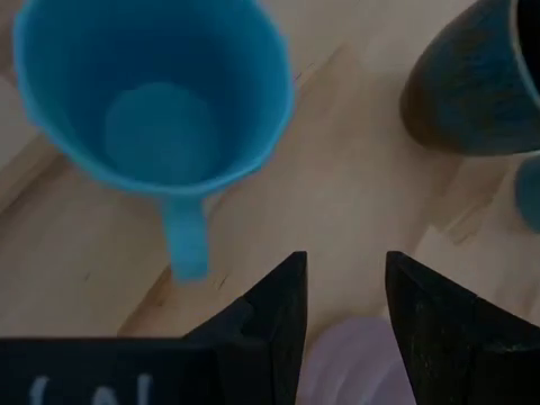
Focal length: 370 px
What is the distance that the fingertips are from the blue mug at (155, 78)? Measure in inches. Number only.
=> 6.4
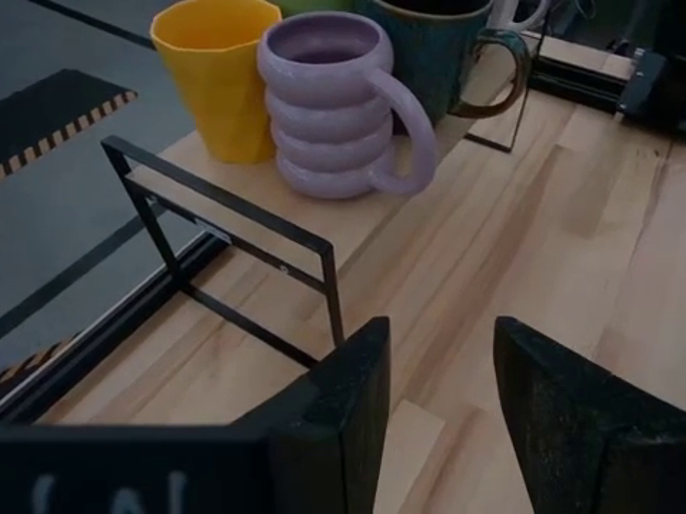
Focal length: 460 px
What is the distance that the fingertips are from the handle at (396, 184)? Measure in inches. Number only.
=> 8.6
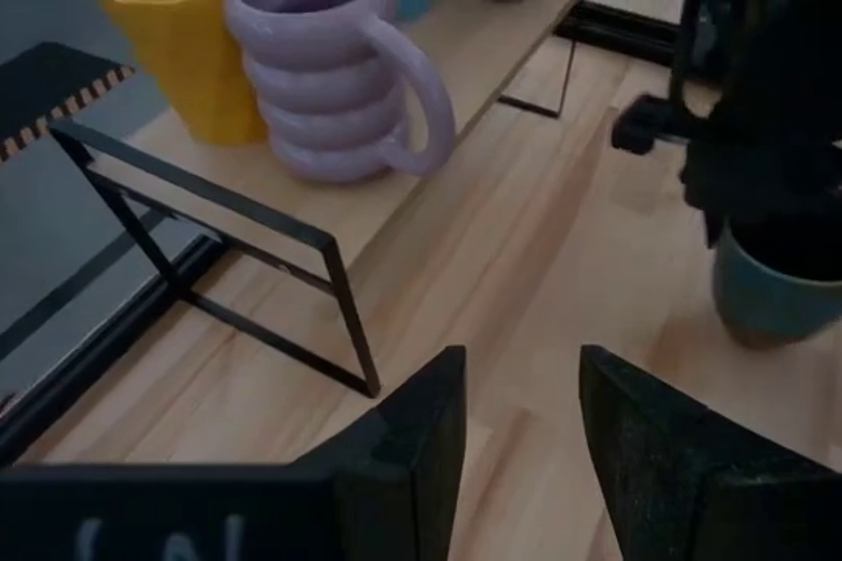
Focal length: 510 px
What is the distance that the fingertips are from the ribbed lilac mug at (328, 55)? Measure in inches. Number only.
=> 8.1
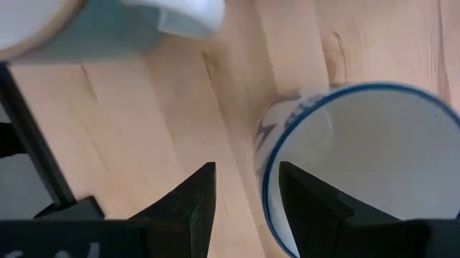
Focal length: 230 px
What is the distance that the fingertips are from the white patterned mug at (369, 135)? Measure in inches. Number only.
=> 5.4
